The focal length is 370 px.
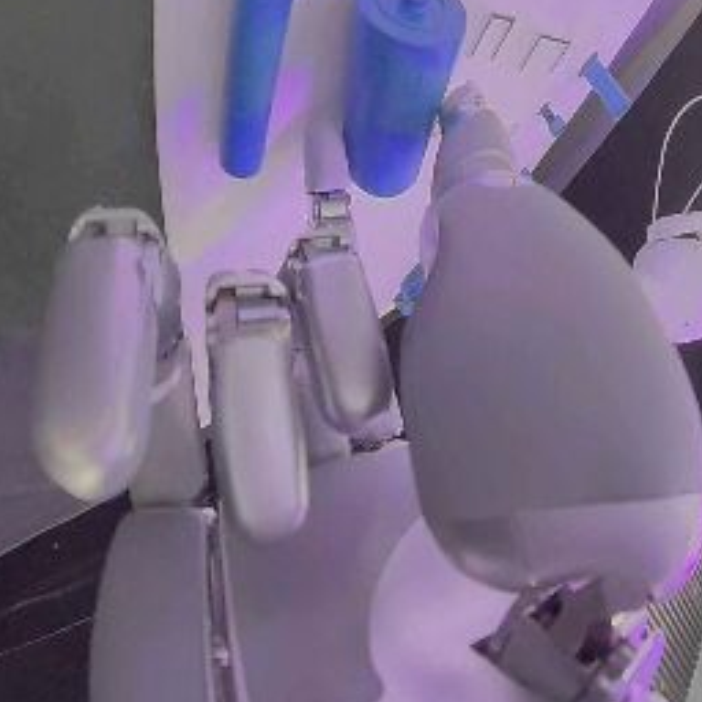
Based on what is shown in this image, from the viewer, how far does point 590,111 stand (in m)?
0.338

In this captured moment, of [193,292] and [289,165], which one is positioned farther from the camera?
[193,292]

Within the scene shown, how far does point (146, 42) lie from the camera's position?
6.9cm

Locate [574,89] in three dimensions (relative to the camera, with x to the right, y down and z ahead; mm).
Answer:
(179, -162, 225)

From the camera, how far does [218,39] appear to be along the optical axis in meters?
0.076

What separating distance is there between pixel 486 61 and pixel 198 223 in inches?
5.26

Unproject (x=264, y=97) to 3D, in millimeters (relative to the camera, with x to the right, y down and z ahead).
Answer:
(-24, -50, 83)

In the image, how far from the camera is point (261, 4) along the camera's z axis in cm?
6.3

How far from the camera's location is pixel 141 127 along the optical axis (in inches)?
3.45

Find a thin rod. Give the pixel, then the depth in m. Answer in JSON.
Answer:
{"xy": [256, 64], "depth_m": 0.074}

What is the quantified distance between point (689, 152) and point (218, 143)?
31.80 inches

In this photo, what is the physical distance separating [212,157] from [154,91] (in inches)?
1.15

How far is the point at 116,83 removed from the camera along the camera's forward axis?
0.240ft

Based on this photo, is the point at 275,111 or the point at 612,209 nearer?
the point at 275,111

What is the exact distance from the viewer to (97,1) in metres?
0.055

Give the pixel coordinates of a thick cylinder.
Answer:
(398, 78)

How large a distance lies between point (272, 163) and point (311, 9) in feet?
0.164

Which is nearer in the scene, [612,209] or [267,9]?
[267,9]

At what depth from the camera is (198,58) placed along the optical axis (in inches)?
3.05
